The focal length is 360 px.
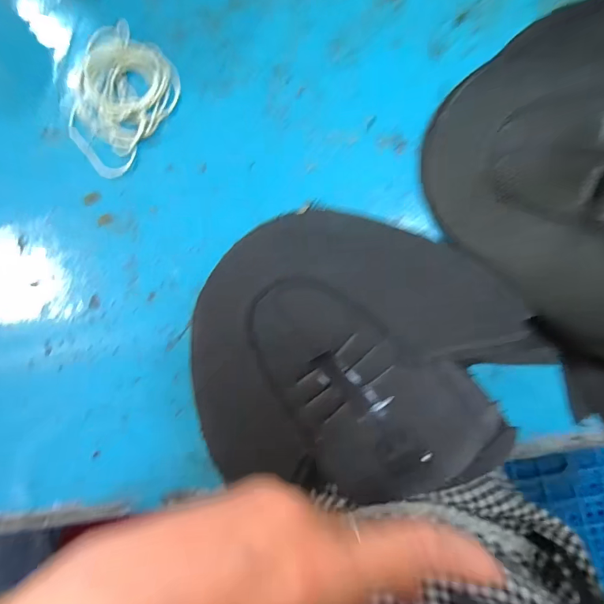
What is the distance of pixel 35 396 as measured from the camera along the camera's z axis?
27.4cm

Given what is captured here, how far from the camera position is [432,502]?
1.100 feet

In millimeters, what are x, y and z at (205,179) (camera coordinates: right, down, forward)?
(-74, -93, 275)

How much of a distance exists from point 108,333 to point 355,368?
192mm

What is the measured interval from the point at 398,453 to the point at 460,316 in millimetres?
90

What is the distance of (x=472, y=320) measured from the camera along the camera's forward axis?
22.3 centimetres

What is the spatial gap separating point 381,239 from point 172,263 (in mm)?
158

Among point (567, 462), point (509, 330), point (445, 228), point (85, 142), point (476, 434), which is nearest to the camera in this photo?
point (476, 434)

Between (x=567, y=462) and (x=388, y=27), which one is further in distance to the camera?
(x=567, y=462)

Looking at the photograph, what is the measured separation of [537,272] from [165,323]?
0.843 ft

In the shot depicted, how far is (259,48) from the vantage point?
281 mm

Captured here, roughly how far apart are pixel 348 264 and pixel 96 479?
247 mm

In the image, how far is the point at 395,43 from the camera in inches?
10.75

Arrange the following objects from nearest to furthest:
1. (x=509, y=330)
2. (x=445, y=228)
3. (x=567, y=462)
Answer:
(x=509, y=330)
(x=445, y=228)
(x=567, y=462)

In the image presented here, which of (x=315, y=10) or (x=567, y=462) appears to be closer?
(x=315, y=10)

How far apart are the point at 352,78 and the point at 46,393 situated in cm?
33.6

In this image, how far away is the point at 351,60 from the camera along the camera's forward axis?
0.898 feet

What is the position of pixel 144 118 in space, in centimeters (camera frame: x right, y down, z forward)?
(-12.2, -14.1, 27.7)

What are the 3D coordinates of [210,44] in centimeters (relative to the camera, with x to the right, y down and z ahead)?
(-7.2, -20.0, 28.2)

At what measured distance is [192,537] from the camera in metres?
0.131

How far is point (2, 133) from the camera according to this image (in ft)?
1.476

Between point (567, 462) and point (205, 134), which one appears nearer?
point (205, 134)

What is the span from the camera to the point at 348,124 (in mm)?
271
